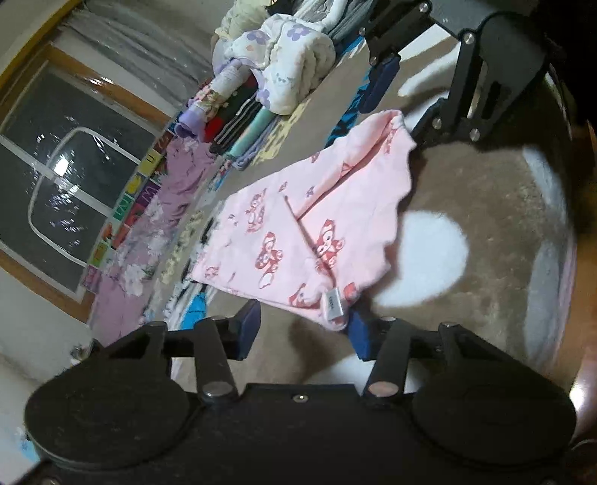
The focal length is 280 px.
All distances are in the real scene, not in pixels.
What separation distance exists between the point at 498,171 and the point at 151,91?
209.7 cm

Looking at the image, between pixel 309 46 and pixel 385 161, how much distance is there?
1.256 ft

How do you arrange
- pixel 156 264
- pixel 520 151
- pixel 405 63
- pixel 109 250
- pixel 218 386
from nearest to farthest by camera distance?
pixel 218 386 → pixel 520 151 → pixel 405 63 → pixel 156 264 → pixel 109 250

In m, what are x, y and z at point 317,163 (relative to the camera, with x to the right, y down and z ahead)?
(0.018, -0.073, 0.255)

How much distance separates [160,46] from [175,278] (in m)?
1.83

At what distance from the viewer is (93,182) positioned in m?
1.45

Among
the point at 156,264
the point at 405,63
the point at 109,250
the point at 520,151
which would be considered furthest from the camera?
the point at 109,250

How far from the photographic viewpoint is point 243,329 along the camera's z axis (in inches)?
4.40

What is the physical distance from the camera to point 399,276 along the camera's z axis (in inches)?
5.32

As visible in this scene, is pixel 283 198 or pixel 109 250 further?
pixel 109 250

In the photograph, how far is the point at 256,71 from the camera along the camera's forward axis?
513 millimetres

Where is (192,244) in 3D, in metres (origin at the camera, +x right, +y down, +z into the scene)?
(-0.263, 0.006, 0.662)

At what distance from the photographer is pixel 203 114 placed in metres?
0.52

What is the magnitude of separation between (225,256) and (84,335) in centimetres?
187.4

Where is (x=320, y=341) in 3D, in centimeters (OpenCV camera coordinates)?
(1.2, 5.3, 14.5)

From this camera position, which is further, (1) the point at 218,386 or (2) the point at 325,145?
(2) the point at 325,145

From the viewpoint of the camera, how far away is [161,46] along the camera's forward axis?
4.826 feet

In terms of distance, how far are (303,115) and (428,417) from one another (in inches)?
18.61

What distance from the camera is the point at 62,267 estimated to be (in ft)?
4.47

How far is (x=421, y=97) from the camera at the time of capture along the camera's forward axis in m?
0.20

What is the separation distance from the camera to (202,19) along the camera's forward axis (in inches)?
57.84

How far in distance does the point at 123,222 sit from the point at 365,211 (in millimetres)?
1802

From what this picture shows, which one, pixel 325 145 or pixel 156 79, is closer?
pixel 325 145
